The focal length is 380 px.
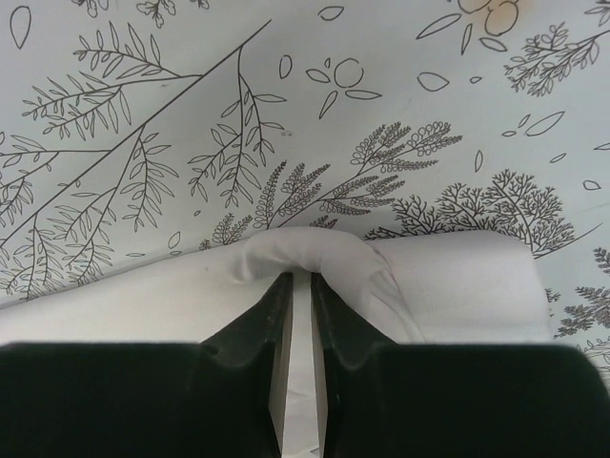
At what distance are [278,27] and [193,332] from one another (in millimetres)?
121

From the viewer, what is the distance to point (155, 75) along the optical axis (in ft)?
0.345

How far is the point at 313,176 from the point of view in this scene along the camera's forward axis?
0.407 ft

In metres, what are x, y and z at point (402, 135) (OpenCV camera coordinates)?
(0.030, -0.030, 0.115)

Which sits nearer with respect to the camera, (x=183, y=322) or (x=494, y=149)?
(x=494, y=149)

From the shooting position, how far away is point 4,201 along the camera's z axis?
0.130m

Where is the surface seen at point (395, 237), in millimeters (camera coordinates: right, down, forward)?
(33, 1, 140)

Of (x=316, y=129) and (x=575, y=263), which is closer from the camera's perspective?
(x=316, y=129)

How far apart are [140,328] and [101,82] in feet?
0.329

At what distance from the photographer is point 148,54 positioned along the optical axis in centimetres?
10.2

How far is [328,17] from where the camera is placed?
0.317ft

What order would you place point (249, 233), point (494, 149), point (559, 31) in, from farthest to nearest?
point (249, 233) > point (494, 149) > point (559, 31)

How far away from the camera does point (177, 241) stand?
5.54 inches

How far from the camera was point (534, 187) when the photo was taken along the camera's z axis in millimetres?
126

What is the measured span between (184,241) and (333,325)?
7.4cm

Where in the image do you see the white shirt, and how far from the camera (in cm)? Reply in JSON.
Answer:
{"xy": [457, 287], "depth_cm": 14.0}

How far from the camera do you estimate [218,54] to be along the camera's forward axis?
0.102 m

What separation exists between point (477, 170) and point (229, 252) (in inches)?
3.60
